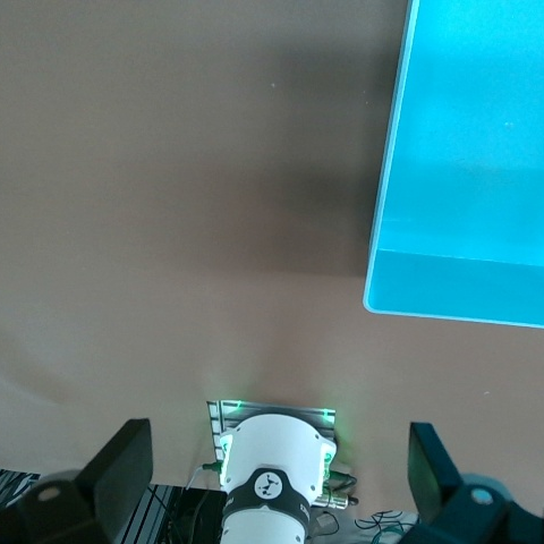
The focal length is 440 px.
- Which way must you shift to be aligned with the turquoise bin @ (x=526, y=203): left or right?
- right
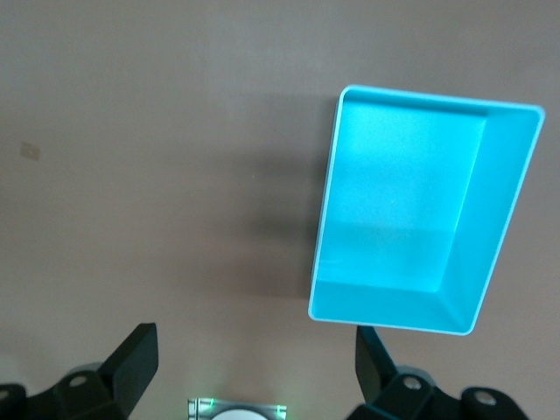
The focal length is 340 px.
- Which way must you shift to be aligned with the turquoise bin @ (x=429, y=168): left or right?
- right
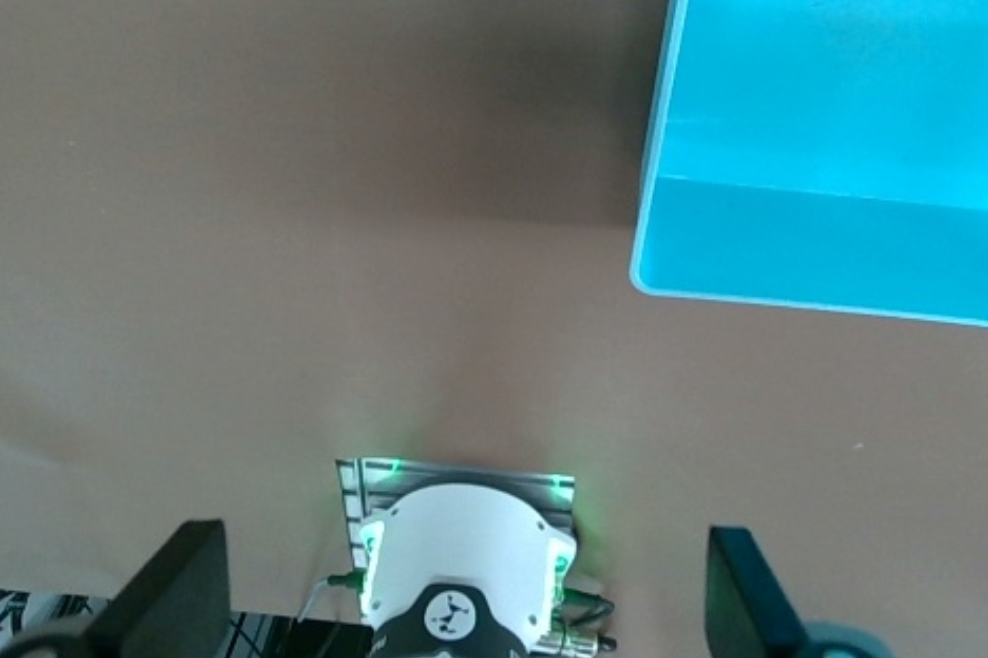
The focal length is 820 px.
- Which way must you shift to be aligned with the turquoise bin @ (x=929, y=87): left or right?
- right
